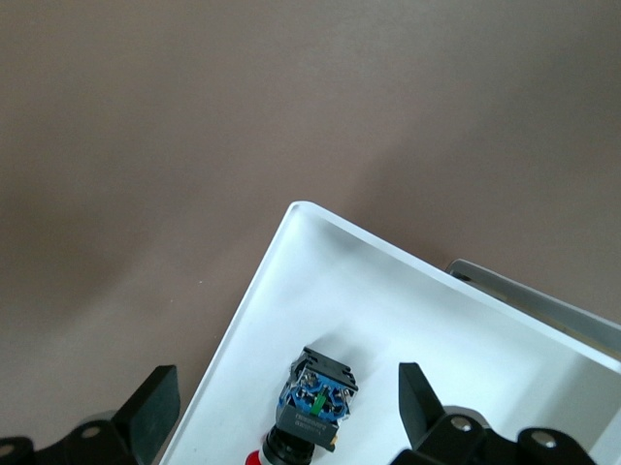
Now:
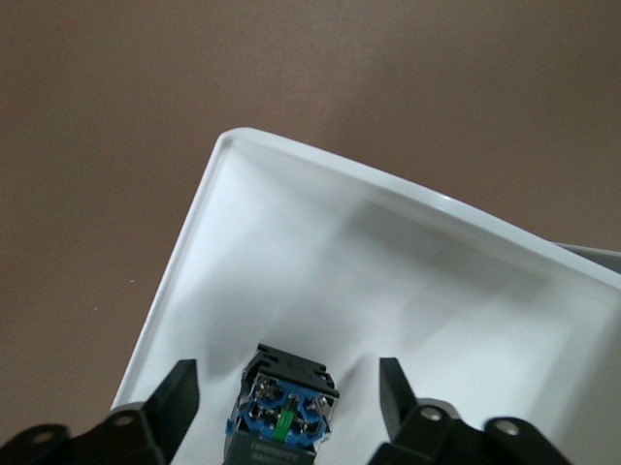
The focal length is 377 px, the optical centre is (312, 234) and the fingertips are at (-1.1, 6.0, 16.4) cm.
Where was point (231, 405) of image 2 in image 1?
[281, 386]
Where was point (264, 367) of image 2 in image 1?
[308, 364]
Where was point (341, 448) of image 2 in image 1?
[355, 424]
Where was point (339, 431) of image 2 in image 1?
[355, 413]
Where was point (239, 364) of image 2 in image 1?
[288, 358]
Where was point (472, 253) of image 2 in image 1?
[477, 304]
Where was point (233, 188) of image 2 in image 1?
[296, 238]
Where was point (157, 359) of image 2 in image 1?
[233, 351]
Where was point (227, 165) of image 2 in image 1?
[293, 221]
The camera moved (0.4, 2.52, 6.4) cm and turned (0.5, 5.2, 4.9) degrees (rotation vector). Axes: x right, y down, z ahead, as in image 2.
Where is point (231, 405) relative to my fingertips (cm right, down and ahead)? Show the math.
Match in image 1: (281, 386)
Lens distortion: small
With the camera's turn undone = (281, 386) rotated by (-0.5, -5.2, -4.9) degrees = (260, 395)
Parallax in x = 260 − 231 = 29 px
Pixels from centre = 260 − 312 = -52 px
Depth = (focal length × move right − pixels from centre × move ahead) ÷ parallax = (377 × 0.4 − (-52) × 6.4) ÷ 29 = (150.8 − (-332.8)) ÷ 29 = 483.6 ÷ 29 = 16.7 cm
Right of the camera = (x − centre x) × depth ÷ focal length = (231 − 312) × 16.7 ÷ 377 = -3.6 cm
Down from the camera = (y − centre y) × depth ÷ focal length = (405 − 234) × 16.7 ÷ 377 = 7.6 cm
From the fingertips = (right, down, depth) − fingertips = (-3.6, 7.6, 16.7) − (-1.1, 6.0, 16.4) = (-2.5, 1.6, 0.3) cm
Between the fingers? maybe
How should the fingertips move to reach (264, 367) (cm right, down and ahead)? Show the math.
Match in image 1: (308, 364)
Lens distortion: small
With the camera's turn undone = (308, 364) rotated by (-0.5, -5.2, -4.9) degrees = (285, 370)
Parallax in x = 285 − 264 = 21 px
Pixels from centre = 285 − 312 = -27 px
Depth = (focal length × move right − pixels from centre × move ahead) ÷ parallax = (377 × 0.4 − (-27) × 6.4) ÷ 21 = (150.8 − (-172.8)) ÷ 21 = 323.6 ÷ 21 = 15.4 cm
Right of the camera = (x − centre x) × depth ÷ focal length = (264 − 312) × 15.4 ÷ 377 = -2.0 cm
Down from the camera = (y − centre y) × depth ÷ focal length = (367 − 234) × 15.4 ÷ 377 = 5.4 cm
From the fingertips = (right, down, depth) − fingertips = (-2.0, 5.4, 15.4) − (-1.1, 6.0, 16.4) = (-0.9, -0.6, -1.0) cm
Between the fingers? yes
